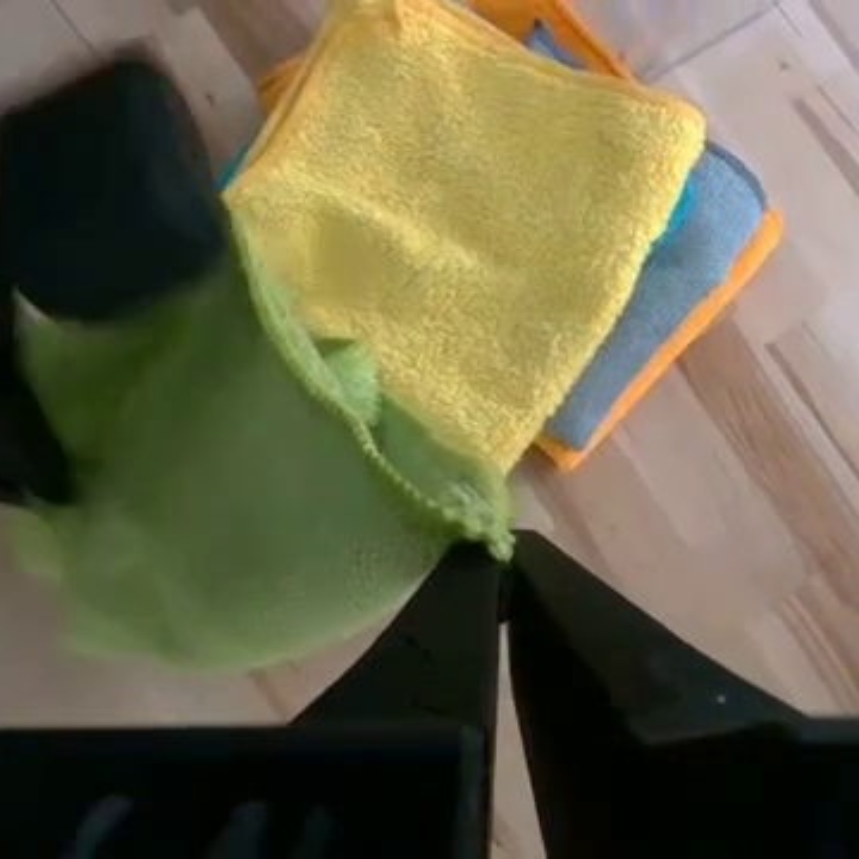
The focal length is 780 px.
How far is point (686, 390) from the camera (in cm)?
35.0
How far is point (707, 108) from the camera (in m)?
0.374
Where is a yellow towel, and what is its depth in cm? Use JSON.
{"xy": [454, 192], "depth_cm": 28.6}
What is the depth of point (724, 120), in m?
0.374
